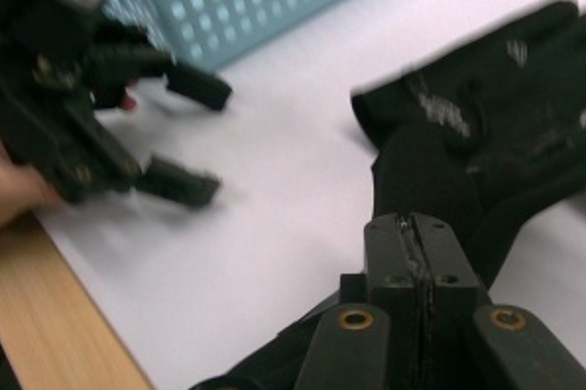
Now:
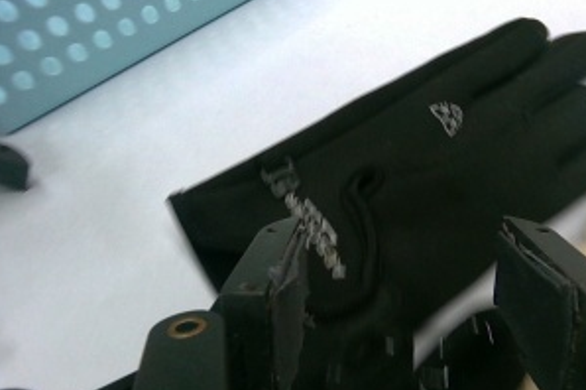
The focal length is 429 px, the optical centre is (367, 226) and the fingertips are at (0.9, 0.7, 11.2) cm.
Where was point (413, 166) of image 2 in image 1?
[500, 78]
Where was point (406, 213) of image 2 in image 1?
[500, 102]
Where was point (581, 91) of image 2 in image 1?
out of view
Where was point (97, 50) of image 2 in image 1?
[256, 23]
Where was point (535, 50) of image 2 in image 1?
[570, 17]
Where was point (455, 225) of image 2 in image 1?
[532, 108]
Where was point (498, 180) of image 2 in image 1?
[555, 84]
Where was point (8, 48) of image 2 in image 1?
[210, 18]
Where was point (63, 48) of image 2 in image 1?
[239, 21]
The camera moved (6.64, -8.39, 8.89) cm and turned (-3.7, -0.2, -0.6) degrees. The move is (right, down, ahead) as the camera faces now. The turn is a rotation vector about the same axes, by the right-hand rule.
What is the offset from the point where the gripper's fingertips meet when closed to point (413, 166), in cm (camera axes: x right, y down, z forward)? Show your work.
Same point in image 1: (500, 78)
Lens distortion: small
With the camera's turn undone = (500, 78) rotated by (3.7, 0.2, 0.6) degrees = (507, 48)
Shift in y = 48 - 166 = -118 px
Pixels from centre = 48 - 226 = -178 px
Depth = (focal length × move down - pixels from centre × move ahead) / shift = (429 × (-8.39) - (-178) × 8.89) / (-118) = (-3599.31 - (-1582.42)) / (-118) = -2016.89 / (-118) = 17.1 cm
Right of the camera = (x - centre x) × depth / focal length = (413 - 367) × 17.1 / 429 = 1.8 cm
Down from the camera = (y - centre y) × depth / focal length = (166 - 226) × 17.1 / 429 = -2.4 cm
Offset = (right, down, depth) - fingertips = (1.8, -2.4, 17.1) - (0.9, 0.7, 11.2) = (0.9, -3.1, 5.9) cm
Between the fingers? no
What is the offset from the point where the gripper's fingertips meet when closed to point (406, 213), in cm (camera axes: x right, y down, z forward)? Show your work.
Same point in image 1: (500, 102)
Lens distortion: small
With the camera's turn undone = (500, 102) rotated by (3.7, 0.2, 0.6) degrees = (506, 73)
Shift in y = 73 - 213 = -140 px
Pixels from centre = 73 - 226 = -153 px
Depth = (focal length × move down - pixels from centre × move ahead) / shift = (429 × (-8.39) - (-153) × 8.89) / (-140) = (-3599.31 - (-1360.17)) / (-140) = -2239.14 / (-140) = 16.0 cm
Right of the camera = (x - centre x) × depth / focal length = (406 - 367) × 16.0 / 429 = 1.5 cm
Down from the camera = (y - centre y) × depth / focal length = (213 - 226) × 16.0 / 429 = -0.5 cm
Offset = (right, down, depth) - fingertips = (1.5, -0.5, 16.0) - (0.9, 0.7, 11.2) = (0.6, -1.2, 4.8) cm
Between the fingers? no
